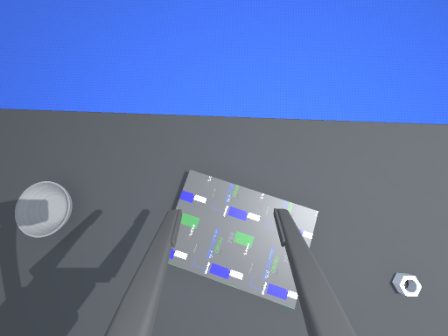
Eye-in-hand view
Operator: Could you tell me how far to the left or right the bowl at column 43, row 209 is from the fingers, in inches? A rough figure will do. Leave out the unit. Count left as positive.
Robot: +14
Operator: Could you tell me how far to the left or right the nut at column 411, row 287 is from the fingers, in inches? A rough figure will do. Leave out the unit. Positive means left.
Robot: -13
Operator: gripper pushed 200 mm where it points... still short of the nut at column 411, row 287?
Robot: nope
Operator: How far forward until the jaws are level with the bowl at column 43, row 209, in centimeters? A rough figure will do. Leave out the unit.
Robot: 20
